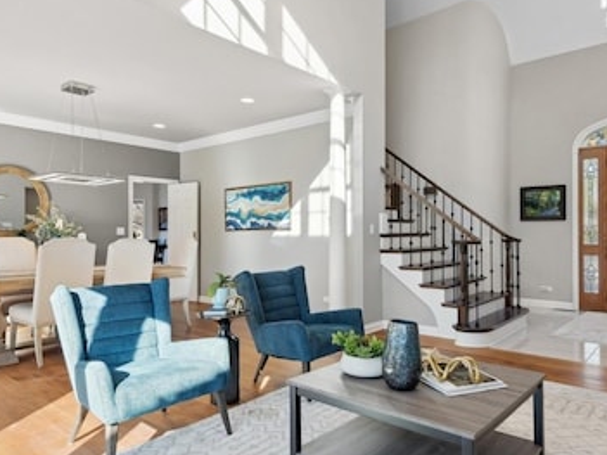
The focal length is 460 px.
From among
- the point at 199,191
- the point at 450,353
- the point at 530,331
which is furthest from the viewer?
the point at 199,191

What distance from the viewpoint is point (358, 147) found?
524 centimetres

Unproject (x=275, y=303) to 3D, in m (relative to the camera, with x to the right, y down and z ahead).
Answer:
(-0.22, 0.61, 3.67)

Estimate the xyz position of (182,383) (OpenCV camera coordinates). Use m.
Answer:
(-0.64, 0.83, 2.43)

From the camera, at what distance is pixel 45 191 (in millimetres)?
6478

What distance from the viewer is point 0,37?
145 inches

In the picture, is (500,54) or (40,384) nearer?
(40,384)

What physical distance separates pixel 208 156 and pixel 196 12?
166 inches

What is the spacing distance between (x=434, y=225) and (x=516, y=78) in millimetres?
2711

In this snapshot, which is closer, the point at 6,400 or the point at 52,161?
the point at 6,400

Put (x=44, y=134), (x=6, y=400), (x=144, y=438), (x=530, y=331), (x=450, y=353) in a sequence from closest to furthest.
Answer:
(x=144, y=438) < (x=6, y=400) < (x=450, y=353) < (x=530, y=331) < (x=44, y=134)

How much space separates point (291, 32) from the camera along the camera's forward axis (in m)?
4.35

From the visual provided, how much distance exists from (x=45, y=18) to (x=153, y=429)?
2969mm

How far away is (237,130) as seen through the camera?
7.06 metres

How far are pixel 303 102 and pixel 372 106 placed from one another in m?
0.87

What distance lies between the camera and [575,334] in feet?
16.4

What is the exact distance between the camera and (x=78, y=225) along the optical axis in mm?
6702

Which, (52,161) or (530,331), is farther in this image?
(52,161)

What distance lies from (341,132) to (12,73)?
333 cm

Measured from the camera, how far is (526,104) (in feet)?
22.6

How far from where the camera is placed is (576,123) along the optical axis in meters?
6.44

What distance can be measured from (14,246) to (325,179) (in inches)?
149

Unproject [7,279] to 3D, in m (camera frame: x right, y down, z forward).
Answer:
(-2.59, 0.46, 4.06)
